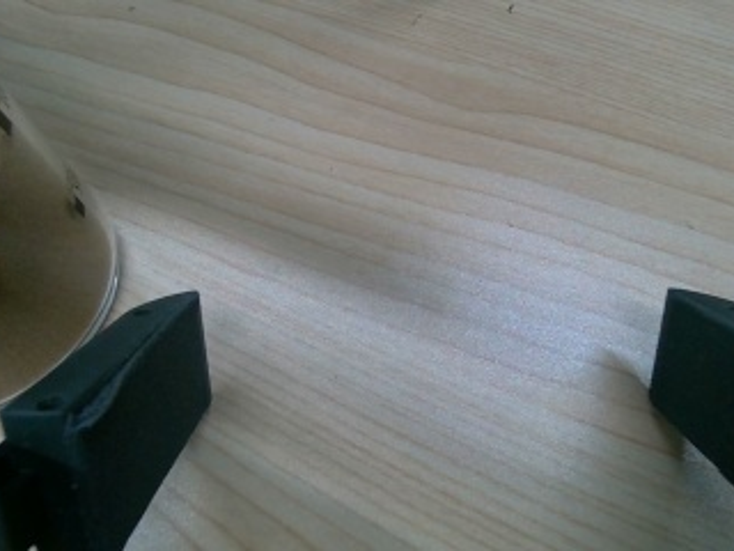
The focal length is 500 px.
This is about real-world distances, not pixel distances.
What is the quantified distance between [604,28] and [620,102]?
40 mm

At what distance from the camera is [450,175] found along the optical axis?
0.527 feet

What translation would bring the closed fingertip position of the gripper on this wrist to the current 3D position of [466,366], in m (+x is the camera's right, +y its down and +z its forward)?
(0.014, 0.018, 0.020)

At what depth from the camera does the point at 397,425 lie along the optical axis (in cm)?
12.5

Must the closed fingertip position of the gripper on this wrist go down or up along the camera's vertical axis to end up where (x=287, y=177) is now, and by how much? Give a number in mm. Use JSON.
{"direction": "up", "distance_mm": 38}

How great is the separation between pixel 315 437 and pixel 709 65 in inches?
7.56

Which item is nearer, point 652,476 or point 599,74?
point 652,476

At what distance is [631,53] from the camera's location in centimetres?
18.4

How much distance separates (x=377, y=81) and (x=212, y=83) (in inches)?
2.38

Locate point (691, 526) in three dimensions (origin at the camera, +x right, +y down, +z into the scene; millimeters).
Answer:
(75, 58, 112)

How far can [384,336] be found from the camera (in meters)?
0.136

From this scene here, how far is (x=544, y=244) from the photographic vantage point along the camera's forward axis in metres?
0.147

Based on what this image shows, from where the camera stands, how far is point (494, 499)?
0.117 m

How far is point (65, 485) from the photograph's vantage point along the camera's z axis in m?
0.057

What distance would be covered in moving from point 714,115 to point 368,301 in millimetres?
139

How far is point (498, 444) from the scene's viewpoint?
0.122 metres

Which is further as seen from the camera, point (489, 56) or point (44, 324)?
point (489, 56)

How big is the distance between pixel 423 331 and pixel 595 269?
5.4cm

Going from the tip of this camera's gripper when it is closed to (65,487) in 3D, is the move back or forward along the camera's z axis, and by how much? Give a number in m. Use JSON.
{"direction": "back", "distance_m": 0.055}

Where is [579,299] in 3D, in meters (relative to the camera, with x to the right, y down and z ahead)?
(0.060, 0.007, 0.139)

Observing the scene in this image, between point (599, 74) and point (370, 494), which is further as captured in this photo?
point (599, 74)

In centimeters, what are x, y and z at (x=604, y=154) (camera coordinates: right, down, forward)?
(7.9, -4.0, 16.2)

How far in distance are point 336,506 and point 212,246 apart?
0.082m

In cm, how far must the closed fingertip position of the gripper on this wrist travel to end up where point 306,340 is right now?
4.0

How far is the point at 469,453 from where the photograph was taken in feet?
0.399
